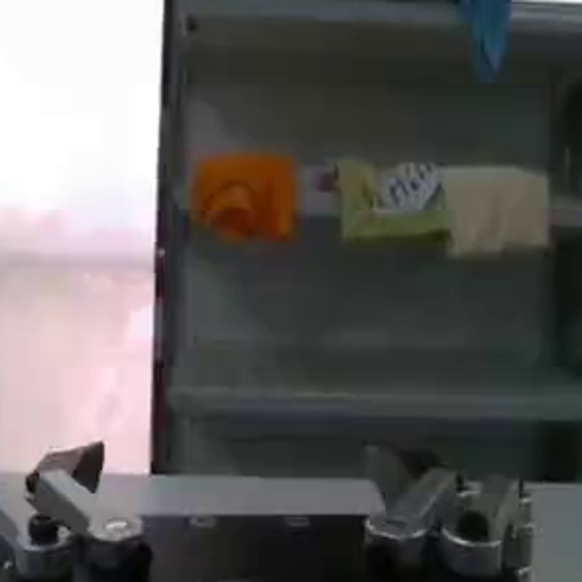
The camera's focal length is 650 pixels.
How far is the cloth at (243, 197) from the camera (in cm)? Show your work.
Actual span ≈ 18.4 cm
Endpoints: (191, 197), (295, 197)
Span in the image = 295 - 191 = 104 px
Depth = focal length · actual span / span in the image = 650 · 18.4 / 104 = 115.0 cm
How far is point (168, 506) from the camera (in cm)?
58.8
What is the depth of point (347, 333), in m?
1.570
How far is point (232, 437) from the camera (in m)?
1.559
